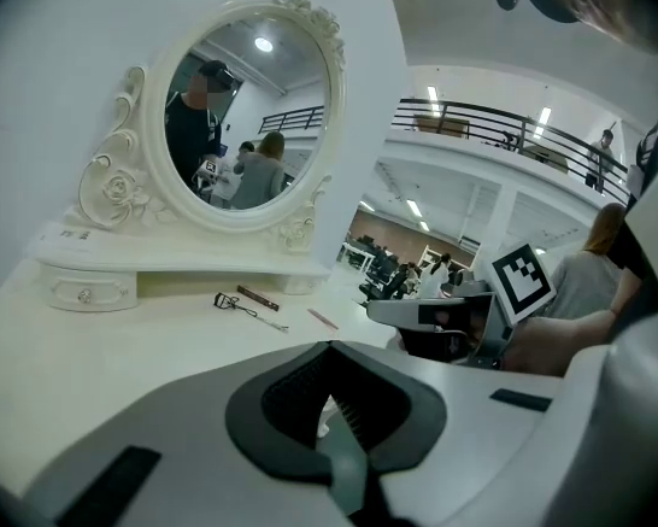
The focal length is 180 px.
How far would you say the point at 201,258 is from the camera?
34.5 centimetres

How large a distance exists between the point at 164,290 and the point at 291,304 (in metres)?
0.328

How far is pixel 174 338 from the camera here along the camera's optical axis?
237mm

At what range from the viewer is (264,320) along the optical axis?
402 mm

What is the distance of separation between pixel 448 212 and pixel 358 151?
429.1 centimetres

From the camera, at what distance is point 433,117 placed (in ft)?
7.668

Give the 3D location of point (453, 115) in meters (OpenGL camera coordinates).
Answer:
(2.081, 2.422, -2.146)

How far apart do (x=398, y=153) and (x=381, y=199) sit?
1748 mm

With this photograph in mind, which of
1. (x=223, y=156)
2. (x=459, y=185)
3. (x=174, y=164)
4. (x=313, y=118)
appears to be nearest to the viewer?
(x=174, y=164)

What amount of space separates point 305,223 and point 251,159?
11.02 inches

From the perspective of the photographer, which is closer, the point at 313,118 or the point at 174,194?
the point at 174,194

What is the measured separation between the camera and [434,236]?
192.01 inches

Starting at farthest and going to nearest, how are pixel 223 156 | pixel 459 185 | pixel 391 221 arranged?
pixel 391 221, pixel 459 185, pixel 223 156

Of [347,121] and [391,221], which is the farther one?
[391,221]

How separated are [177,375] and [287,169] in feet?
1.885

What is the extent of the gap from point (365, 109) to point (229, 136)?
571 millimetres

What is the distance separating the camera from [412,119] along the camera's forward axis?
2542 millimetres

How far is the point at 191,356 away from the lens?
0.227 meters

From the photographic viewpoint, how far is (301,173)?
0.568 m

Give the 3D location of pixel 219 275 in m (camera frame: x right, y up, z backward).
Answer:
(-0.298, -0.035, -0.454)

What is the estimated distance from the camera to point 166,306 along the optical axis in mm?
284

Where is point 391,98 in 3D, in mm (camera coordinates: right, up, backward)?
(332, 863, -728)

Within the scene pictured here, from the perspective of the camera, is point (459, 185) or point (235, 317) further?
point (459, 185)
